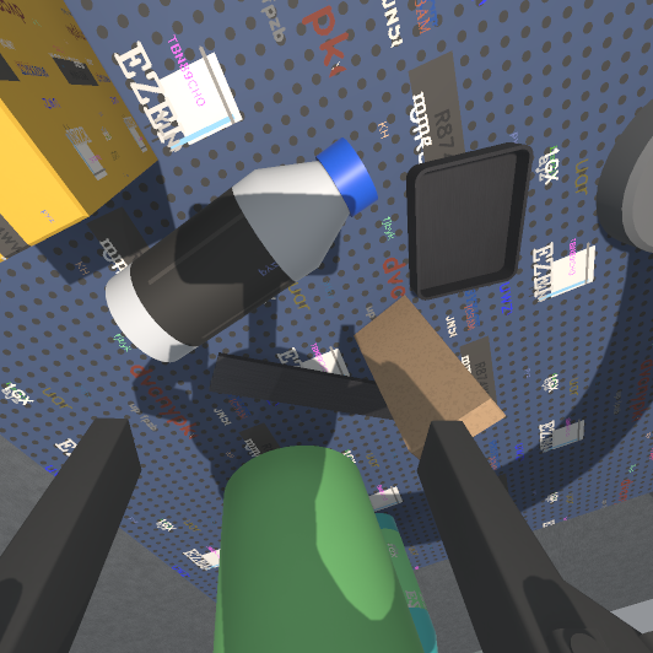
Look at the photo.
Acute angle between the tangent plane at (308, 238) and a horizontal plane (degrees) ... 29
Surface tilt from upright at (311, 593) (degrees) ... 1
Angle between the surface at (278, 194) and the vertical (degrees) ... 41
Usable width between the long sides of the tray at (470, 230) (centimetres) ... 5.5
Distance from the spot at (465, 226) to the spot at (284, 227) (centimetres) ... 11.7
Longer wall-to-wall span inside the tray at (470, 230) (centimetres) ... 6.9
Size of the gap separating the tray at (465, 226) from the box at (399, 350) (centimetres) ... 0.5
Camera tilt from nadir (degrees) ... 34
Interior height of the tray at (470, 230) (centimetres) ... 1.0
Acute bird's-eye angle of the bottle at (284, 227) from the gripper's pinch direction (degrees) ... 35
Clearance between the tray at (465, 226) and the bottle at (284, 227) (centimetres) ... 2.6
